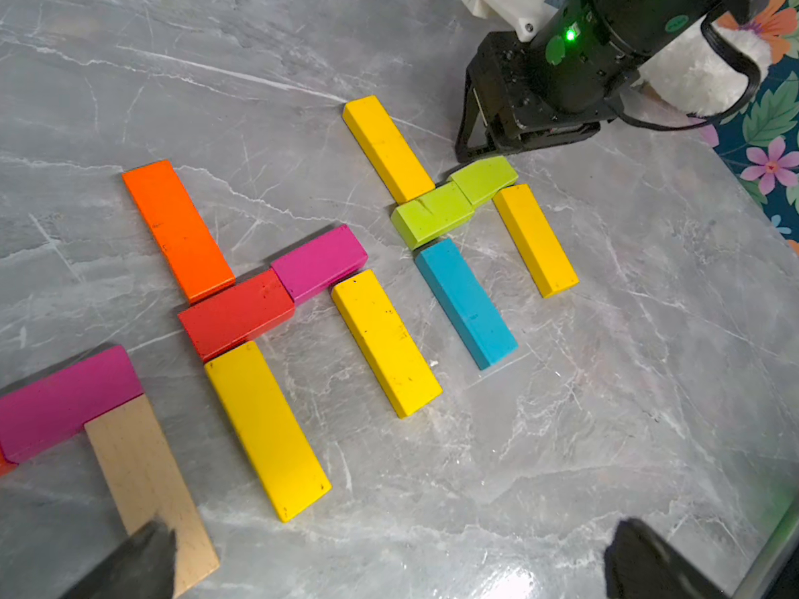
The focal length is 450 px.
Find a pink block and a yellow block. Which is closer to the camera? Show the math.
Pink block: at (41, 414), depth ≈ 21.8 cm
Yellow block: at (394, 358), depth ≈ 28.6 cm
Comparison: 21.8 < 28.6
Closer to the camera: pink block
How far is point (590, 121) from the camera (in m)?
0.320
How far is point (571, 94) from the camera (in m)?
0.290
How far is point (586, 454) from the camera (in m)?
0.317
